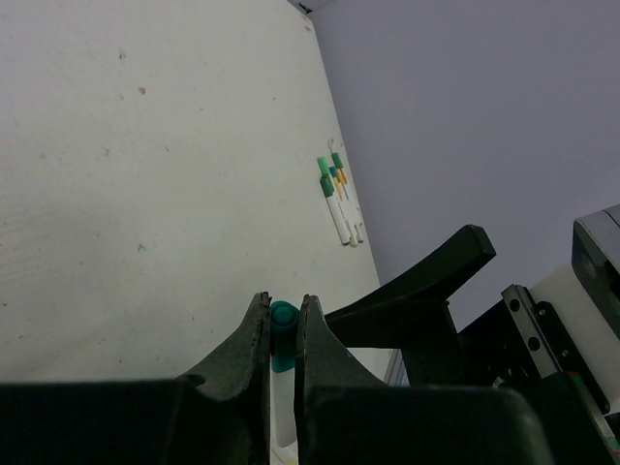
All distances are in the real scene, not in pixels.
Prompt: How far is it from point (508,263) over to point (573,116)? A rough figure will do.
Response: 30 cm

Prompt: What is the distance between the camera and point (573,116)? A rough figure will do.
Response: 67 cm

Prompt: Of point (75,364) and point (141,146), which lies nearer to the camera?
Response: point (75,364)

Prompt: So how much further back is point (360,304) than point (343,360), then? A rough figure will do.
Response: 13 cm

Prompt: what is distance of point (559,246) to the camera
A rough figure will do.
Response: 72 cm

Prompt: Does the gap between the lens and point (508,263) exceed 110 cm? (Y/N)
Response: N

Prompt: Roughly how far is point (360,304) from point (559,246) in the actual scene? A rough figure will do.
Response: 68 cm

